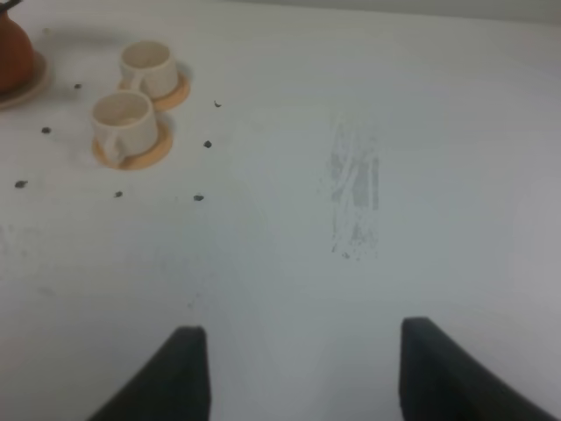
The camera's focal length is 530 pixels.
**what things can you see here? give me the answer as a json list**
["two cream cups", "two round tan coasters or saucers", "rounded brown object on a round base, partly out of view", "white tabletop with dark marks", "two dark gripper fingers"]

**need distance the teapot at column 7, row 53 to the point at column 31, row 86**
1.8 inches

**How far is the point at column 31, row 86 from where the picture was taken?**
22.0 inches

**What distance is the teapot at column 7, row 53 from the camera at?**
20.4 inches

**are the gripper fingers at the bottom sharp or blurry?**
blurry

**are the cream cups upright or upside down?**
upside down

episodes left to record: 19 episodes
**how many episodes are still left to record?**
there are 19 episodes left to record.

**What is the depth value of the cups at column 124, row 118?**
19.7 inches

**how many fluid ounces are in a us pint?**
16 fluid ounces

